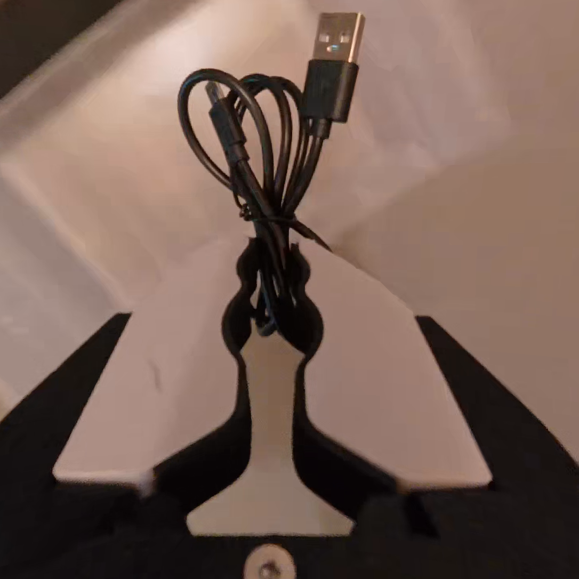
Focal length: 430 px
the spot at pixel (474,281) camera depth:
286 millimetres.
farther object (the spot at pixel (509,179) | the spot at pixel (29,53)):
The spot at pixel (509,179).
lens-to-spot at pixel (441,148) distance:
194 millimetres.
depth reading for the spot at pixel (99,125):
229 millimetres.
